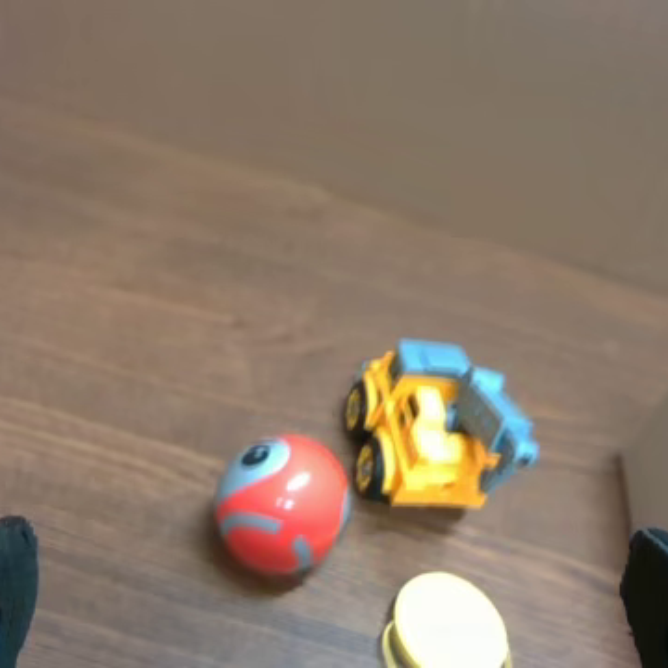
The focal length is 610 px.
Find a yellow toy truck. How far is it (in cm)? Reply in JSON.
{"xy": [436, 425], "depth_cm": 28.8}
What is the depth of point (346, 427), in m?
0.354
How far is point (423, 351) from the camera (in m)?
0.316
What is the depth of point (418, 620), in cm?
26.0
